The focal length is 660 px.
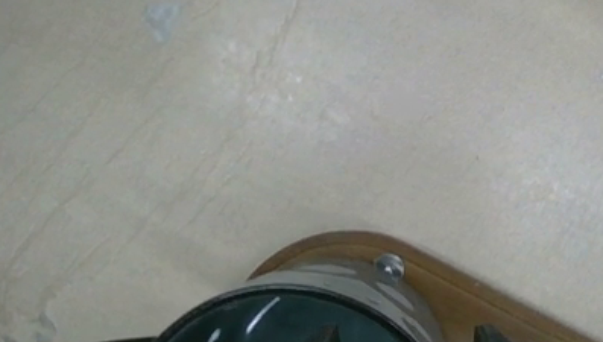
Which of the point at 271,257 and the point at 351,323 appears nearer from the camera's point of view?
the point at 351,323

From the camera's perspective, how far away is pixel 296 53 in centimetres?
28.6

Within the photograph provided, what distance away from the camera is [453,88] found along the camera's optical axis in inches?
10.66

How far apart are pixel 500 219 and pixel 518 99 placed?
2.00 inches

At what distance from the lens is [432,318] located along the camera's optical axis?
238mm

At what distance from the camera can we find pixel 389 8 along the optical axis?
0.277m

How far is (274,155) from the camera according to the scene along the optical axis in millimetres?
288

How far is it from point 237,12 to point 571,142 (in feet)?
0.499

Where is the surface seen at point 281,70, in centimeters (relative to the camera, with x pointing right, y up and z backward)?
(-0.7, 4.3, -28.7)

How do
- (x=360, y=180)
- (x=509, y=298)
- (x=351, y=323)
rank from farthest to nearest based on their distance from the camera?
(x=360, y=180) → (x=509, y=298) → (x=351, y=323)

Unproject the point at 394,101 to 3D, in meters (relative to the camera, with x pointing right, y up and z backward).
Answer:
(0.040, 0.030, -0.276)

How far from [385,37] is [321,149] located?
5.5 centimetres

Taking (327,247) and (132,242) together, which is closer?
(327,247)

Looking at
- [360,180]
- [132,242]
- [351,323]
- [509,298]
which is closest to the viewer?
[351,323]

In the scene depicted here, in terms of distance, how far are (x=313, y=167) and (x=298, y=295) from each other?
0.116 metres

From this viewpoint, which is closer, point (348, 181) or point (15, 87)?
point (348, 181)

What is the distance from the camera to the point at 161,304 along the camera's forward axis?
0.982 ft

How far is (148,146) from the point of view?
0.301 m

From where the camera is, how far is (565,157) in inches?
10.25

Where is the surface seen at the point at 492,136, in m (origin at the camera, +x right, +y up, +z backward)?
(0.080, 0.015, -0.267)

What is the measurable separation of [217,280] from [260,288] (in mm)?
125

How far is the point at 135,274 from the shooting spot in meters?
0.302

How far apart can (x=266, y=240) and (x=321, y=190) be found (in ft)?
0.105
